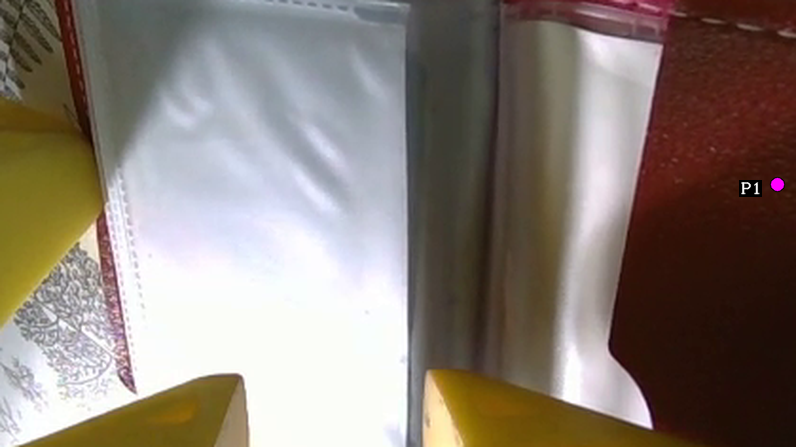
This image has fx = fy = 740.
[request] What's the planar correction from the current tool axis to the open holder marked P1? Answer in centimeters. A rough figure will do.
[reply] right 4 and up 4
